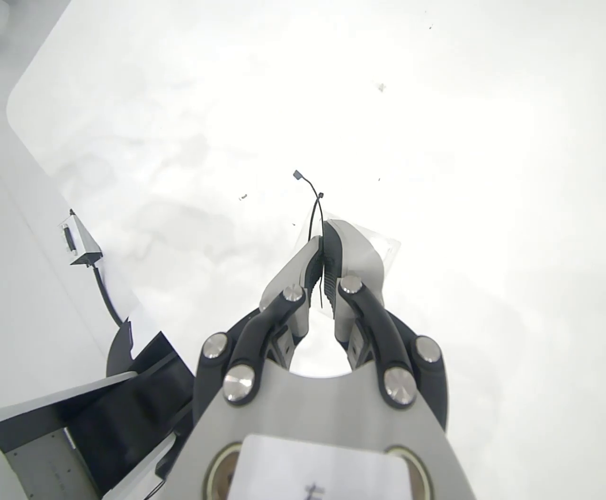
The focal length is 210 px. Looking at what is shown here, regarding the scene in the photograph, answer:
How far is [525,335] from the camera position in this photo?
0.200m

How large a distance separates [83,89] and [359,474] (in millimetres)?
568

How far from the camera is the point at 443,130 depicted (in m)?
0.225

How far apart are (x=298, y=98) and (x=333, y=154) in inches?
3.46

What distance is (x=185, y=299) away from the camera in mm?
283

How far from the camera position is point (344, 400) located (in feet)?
0.187

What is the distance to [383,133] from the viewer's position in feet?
0.785

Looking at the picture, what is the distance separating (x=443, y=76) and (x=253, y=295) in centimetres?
33.1

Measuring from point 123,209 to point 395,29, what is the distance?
431 mm

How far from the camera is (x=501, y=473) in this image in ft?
0.649

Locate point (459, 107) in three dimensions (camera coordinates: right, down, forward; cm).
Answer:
(14.7, -13.3, 22.3)

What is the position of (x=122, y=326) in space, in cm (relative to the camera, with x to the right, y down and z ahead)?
(-67.7, 31.7, 72.0)

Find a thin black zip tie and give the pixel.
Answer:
[321, 291]

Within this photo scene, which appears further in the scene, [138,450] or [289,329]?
[138,450]

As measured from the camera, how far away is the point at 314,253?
106mm

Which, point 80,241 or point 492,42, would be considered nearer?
point 492,42

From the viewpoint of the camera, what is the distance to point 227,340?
7.4cm
